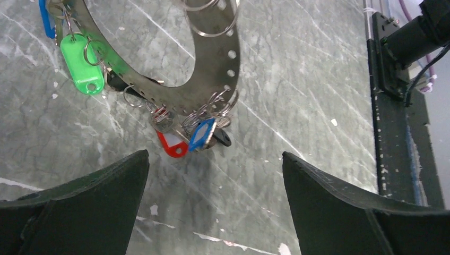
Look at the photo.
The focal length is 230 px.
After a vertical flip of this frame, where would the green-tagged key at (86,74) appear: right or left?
left

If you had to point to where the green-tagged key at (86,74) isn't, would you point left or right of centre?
right

